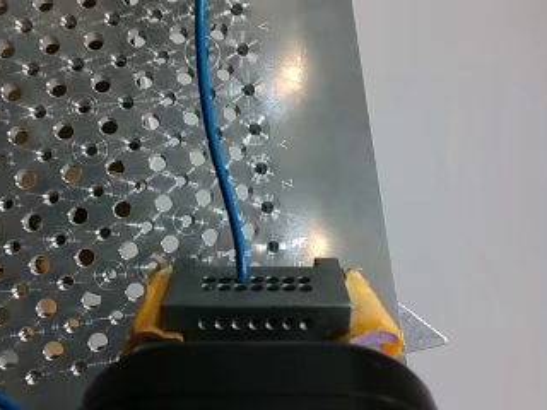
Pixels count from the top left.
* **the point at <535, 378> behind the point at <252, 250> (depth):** 0.054 m
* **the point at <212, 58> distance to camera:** 0.255 m
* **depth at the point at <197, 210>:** 0.250 m
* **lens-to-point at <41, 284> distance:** 0.231 m
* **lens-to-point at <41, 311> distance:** 0.231 m
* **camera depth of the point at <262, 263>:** 0.256 m
